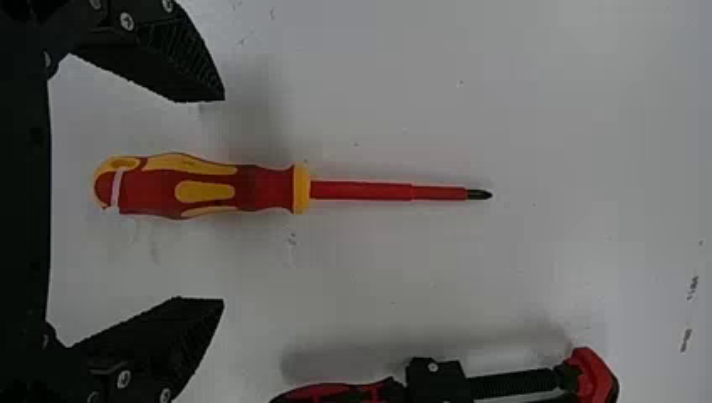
Prompt: Compute the depth of the surface at (563,376) in camera coordinates. I need it in inches. No need to be exact.
Response: 8 in

Prompt: Compute the depth of the surface at (637,162) in camera coordinates. I need it in inches. No need to be exact.
Response: 8 in

Prompt: Compute the depth of the surface at (638,73) in camera coordinates. I need it in inches. No need to be exact.
Response: 8 in

Prompt: Compute the depth of the surface at (113,88) in camera coordinates. I need it in inches. No need to be exact.
Response: 7 in

